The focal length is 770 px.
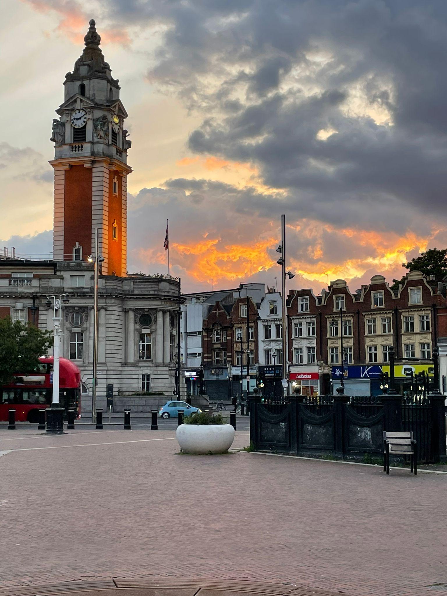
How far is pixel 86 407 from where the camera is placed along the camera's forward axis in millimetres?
71438

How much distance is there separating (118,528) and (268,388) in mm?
64831

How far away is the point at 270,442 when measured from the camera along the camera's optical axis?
22.1 m

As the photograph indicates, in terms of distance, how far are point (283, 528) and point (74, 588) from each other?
3852 millimetres

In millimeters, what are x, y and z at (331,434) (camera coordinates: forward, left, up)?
(20375, -2856, -3604)

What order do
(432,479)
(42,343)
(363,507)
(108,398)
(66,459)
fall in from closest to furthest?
1. (363,507)
2. (432,479)
3. (66,459)
4. (42,343)
5. (108,398)

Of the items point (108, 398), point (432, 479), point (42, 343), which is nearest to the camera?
point (432, 479)

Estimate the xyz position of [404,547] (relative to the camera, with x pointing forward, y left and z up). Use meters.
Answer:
(9.31, -2.19, -3.02)

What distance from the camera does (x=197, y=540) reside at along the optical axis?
32.0ft

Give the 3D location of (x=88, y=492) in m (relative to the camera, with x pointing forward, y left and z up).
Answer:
(13.94, 2.44, -3.53)

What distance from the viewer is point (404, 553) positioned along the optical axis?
8984mm

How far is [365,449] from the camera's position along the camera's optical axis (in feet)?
63.6

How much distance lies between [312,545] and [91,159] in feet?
241

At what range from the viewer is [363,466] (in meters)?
18.7

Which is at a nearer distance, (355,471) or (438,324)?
(355,471)

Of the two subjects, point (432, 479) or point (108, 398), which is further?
point (108, 398)

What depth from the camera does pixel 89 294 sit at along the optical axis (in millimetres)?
75875

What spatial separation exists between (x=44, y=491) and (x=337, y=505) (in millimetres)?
5401

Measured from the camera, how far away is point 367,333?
7844 cm

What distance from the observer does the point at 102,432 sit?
36562 mm

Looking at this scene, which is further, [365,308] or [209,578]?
[365,308]

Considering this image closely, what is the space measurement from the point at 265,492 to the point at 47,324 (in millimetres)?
64863

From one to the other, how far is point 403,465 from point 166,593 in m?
12.3
